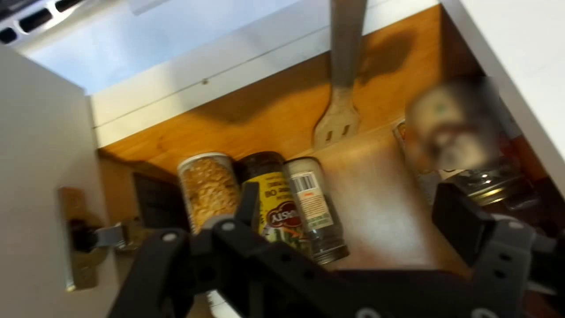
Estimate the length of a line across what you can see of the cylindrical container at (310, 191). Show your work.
Actual span ≈ 13.7 cm
Edges: (300, 157), (333, 260)
Apparent span = √((333 - 300)² + (260 - 157)²) = 108 px
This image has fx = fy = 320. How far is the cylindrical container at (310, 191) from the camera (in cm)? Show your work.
Distance from the camera = focal length · actual span / apparent span = 320 · 13.7 / 108 = 40.6 cm
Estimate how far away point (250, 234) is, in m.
0.112
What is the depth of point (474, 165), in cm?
32.8
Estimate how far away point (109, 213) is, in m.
0.240
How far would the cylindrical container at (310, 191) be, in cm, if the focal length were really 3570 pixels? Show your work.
Distance from the camera = focal length · actual span / apparent span = 3570 · 13.7 / 108 = 452.9 cm
